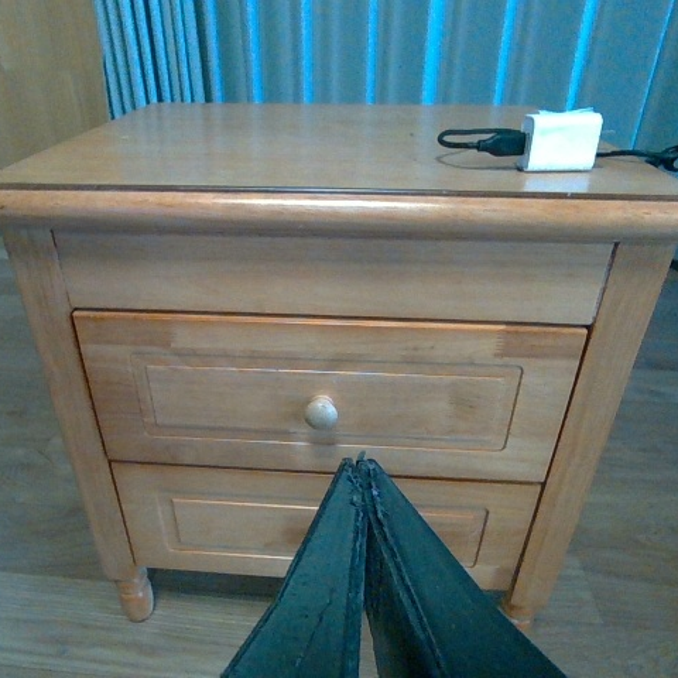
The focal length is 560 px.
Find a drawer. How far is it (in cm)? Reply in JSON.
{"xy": [441, 399], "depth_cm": 42.5}
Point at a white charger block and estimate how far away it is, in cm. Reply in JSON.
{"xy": [562, 140], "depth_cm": 37.2}
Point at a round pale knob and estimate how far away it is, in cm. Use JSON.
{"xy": [321, 415], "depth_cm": 41.8}
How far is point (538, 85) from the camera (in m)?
1.25
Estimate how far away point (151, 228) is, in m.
0.37
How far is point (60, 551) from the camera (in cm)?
72.1
